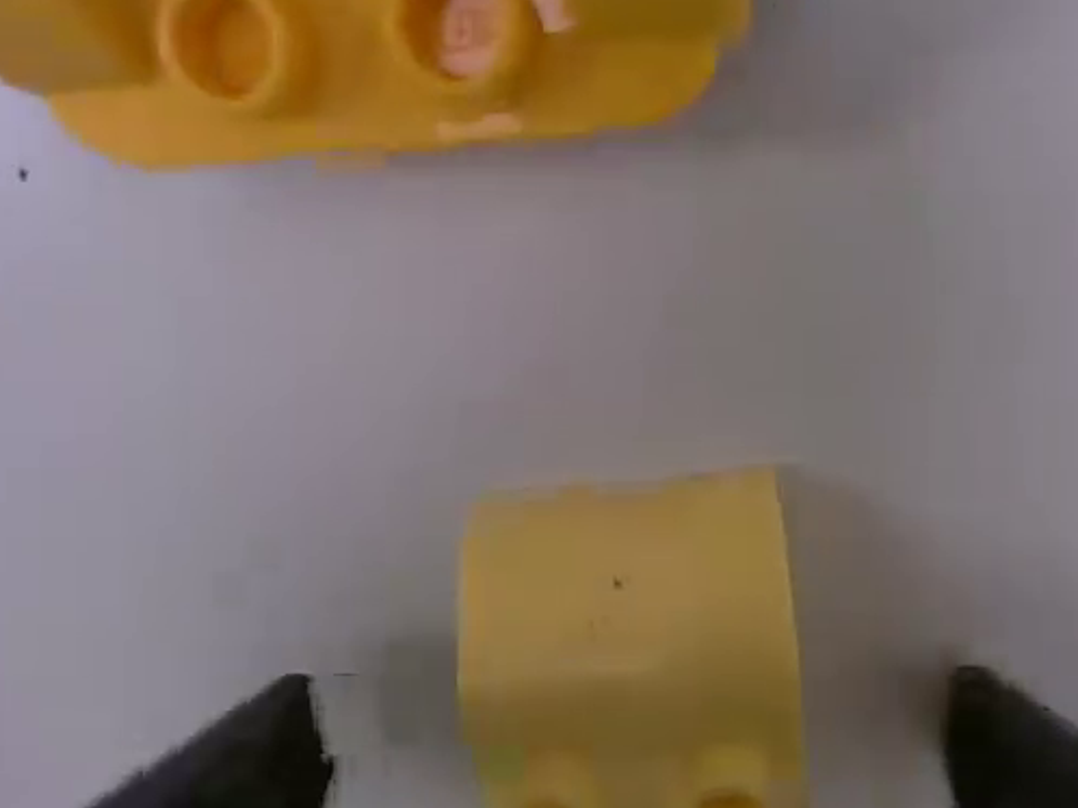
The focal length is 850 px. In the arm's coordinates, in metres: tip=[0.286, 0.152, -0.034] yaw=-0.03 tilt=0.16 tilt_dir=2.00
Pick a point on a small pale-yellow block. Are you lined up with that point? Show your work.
Small pale-yellow block: pixel (633, 627)
Spot straight below the gripper: (636, 720)
Offset right in the image: about 0.000 m
Offset up in the image: about 0.022 m
Image right, in the arm's axes = (cos(yaw), sin(yaw)) = (cos(-0.03), sin(-0.03)) = (1.000, -0.030)
Image up, in the arm's axes = (-sin(yaw), cos(yaw)) = (0.030, 1.000)
Move = offset right * image right + offset up * image up = 0.000 * (1.000, -0.030) + 0.022 * (0.030, 1.000) = (0.001, 0.022) m
Target = tip + move = (0.286, 0.152) + (0.001, 0.022) = (0.287, 0.174) m
Length of the move = sqrt(0.001^2 + 0.022^2) = 0.022 m
Lined up (within 0.02 m)? 0.022 >= 0.02, so no
